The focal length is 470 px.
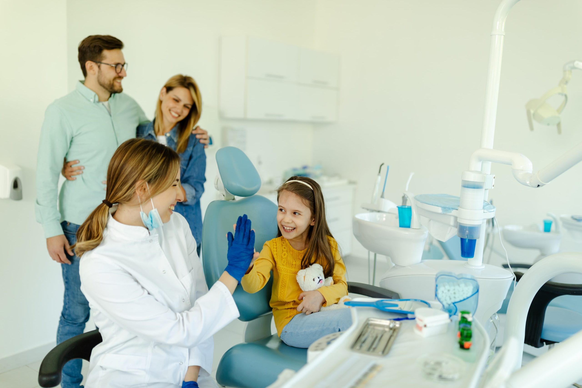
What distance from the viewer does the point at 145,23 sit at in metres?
2.94

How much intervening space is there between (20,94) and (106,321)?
4.71 ft

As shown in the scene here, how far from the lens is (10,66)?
2.11 m

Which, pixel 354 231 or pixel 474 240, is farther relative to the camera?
pixel 354 231

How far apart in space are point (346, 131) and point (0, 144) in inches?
115

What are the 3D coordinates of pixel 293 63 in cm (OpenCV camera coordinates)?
(2, -107, 383)

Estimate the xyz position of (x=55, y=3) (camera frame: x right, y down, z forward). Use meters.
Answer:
(-1.12, -0.90, 2.21)

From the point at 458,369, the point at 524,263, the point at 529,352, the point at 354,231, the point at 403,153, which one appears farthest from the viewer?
the point at 403,153

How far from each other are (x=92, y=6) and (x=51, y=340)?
1836 millimetres

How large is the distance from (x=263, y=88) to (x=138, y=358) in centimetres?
266

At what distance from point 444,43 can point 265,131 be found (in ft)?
5.32

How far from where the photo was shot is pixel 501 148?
357 centimetres

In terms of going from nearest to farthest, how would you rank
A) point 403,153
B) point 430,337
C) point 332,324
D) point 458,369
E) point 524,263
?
point 458,369 → point 430,337 → point 332,324 → point 524,263 → point 403,153

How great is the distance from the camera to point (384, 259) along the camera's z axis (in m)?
4.41

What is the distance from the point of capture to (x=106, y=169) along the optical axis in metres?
2.10

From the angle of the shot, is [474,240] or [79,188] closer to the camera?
[474,240]

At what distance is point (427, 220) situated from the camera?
3.49 meters

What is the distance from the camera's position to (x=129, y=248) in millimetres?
1230

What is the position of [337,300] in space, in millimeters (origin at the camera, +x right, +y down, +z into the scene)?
(156, 357, 1562)

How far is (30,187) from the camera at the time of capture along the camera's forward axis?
2.27 m

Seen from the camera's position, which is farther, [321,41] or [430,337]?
[321,41]

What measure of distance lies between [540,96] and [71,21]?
3.11 meters

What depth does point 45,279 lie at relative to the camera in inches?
94.6
